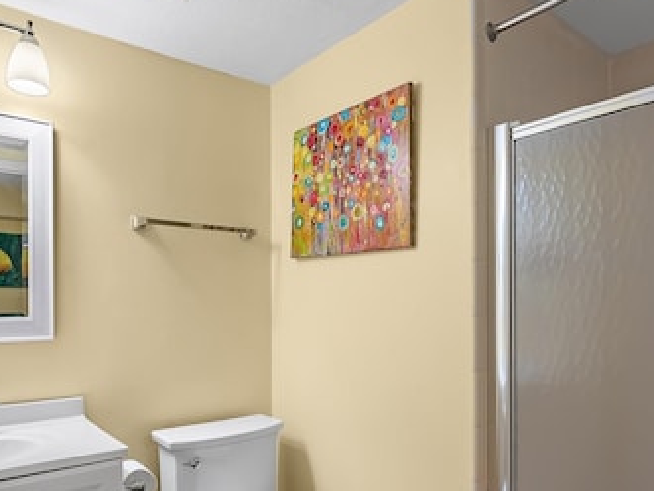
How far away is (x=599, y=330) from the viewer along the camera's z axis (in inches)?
47.5

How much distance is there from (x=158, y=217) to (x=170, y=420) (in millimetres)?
789

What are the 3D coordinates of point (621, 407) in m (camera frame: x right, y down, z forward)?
(0.66, 0.37, 1.16)

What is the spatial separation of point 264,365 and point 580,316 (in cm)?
136

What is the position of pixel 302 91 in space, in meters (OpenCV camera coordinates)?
(-0.11, -0.64, 2.15)

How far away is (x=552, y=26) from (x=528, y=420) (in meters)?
1.32

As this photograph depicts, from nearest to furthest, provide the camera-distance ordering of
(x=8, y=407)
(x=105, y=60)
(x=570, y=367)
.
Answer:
(x=570, y=367) → (x=8, y=407) → (x=105, y=60)

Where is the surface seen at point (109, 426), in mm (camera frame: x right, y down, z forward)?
(-789, 656, 1760)

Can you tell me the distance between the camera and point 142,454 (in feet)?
5.96

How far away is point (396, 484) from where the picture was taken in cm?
168

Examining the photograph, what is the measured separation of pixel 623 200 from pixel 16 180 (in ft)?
5.77

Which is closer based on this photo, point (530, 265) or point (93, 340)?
point (530, 265)

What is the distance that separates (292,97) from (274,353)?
3.68ft

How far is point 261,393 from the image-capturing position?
2192mm

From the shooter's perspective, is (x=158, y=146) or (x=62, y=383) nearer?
(x=62, y=383)

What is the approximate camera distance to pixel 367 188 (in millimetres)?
1815

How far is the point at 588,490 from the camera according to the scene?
1.22 metres

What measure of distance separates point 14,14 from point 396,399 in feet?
5.99

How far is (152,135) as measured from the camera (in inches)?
76.9

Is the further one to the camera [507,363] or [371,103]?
[371,103]

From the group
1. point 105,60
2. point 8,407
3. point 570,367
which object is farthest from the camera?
point 105,60

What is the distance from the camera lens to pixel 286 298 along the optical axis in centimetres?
218

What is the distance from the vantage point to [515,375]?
137 cm
